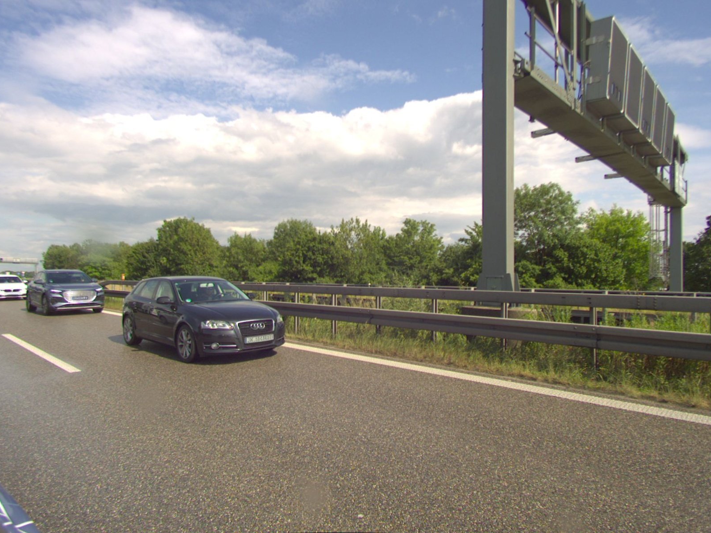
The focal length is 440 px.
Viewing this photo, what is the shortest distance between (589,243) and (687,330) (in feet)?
95.8

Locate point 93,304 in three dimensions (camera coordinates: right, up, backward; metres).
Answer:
(-9.69, -1.35, -16.06)

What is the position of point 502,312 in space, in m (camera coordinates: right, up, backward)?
(2.37, -0.73, -7.27)

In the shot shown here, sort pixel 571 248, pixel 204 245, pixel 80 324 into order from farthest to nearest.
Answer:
pixel 204 245 → pixel 571 248 → pixel 80 324

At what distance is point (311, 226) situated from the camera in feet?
198

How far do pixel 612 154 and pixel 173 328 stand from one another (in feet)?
45.2

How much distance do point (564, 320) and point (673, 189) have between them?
1658 centimetres

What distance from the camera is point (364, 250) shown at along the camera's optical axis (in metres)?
49.1

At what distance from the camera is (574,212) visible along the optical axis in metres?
33.0

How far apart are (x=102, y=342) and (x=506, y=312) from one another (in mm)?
8148

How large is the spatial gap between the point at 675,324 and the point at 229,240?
2230 inches

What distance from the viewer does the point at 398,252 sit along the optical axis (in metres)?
45.7

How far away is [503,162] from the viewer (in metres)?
8.20

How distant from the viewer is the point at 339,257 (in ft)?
151

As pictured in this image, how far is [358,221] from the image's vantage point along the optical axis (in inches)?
1875

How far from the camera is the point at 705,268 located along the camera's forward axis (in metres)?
33.9

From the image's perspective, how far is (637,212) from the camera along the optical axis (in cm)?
3814

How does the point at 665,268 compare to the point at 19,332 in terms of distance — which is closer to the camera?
the point at 19,332

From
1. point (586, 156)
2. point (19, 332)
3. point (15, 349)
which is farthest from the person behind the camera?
point (586, 156)

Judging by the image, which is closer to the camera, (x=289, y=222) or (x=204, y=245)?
(x=289, y=222)

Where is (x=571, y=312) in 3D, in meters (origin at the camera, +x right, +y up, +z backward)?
(4.27, -0.87, -8.94)

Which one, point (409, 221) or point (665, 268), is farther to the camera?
point (409, 221)

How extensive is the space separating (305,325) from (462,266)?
92.1 ft
